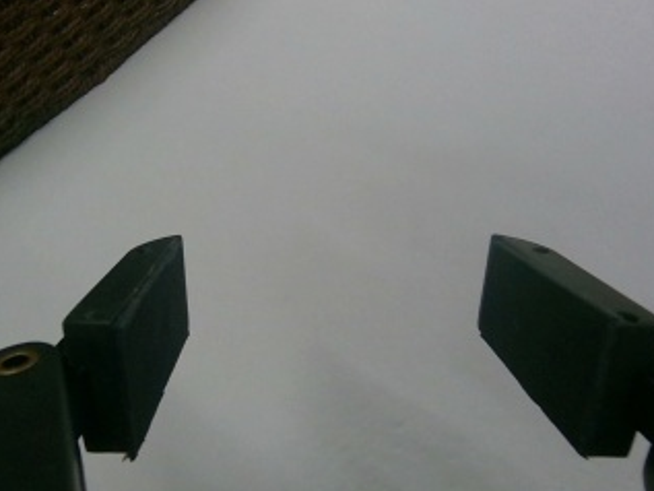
camera to the surface at 615,141 longer than camera to the surface at 3,254?
Answer: no
How far does the surface at 155,40 lie from the point of view of this shot (centimeters)?
Answer: roughly 33.9 cm
Measure the white table near 372,153 to the surface at 287,277, straight line. (in centimeters)
Answer: roughly 8.1 cm
Depth reading at the white table near 372,153 (centimeters)?
Answer: roughly 23.9 cm
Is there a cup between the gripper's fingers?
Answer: No, there's no cup between them.
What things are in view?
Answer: Two dark gripper fingers, a plain white surface, and part of a brown woven item
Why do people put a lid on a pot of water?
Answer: So it boils faster
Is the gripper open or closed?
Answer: Open
